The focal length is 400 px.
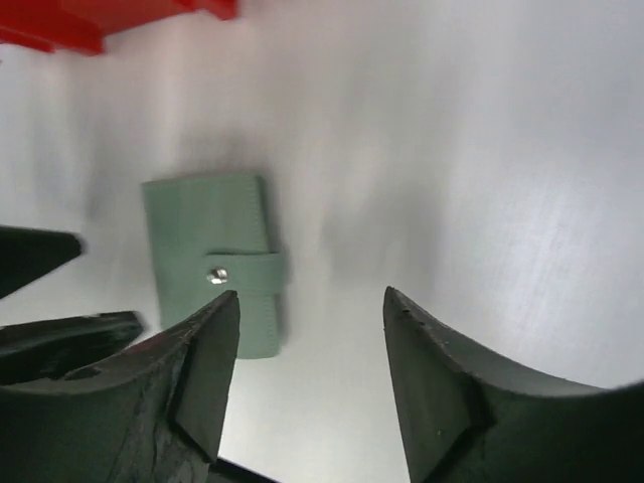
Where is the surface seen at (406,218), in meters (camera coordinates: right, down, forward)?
(0.042, -0.013, 0.198)

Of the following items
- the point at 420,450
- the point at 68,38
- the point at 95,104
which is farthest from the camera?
the point at 95,104

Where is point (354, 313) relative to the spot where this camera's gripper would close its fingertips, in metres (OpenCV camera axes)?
(0.022, 0.017, 0.066)

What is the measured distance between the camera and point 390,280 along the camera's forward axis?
0.206m

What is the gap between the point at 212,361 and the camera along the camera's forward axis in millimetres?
107

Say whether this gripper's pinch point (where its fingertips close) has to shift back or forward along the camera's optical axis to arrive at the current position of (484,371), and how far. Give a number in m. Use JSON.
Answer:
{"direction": "back", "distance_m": 0.072}

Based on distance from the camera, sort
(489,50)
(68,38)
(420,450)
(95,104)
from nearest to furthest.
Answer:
(420,450)
(489,50)
(68,38)
(95,104)

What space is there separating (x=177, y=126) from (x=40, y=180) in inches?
4.62

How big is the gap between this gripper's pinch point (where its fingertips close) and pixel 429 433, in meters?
0.069

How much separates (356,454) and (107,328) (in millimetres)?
156

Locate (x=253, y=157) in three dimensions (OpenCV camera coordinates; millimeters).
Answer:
(-38, -48, 216)

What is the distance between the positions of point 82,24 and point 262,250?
155 millimetres

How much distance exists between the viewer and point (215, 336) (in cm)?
11.0

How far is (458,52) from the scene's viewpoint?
0.579 feet

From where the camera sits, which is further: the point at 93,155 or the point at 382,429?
the point at 93,155

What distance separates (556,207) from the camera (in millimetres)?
177

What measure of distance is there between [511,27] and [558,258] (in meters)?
0.104

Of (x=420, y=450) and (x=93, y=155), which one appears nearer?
(x=420, y=450)

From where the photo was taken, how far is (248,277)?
212 millimetres

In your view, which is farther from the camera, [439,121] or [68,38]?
[68,38]

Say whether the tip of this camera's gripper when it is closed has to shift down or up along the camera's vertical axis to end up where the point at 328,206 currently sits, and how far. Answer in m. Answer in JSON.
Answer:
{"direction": "up", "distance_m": 0.040}

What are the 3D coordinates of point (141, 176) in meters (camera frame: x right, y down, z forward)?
(-0.110, -0.042, 0.240)

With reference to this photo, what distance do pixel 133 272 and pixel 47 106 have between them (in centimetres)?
12.0

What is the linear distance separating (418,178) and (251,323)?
120mm

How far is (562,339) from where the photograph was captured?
18.6 centimetres

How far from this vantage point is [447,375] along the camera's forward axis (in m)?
0.078

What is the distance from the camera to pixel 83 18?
0.671ft
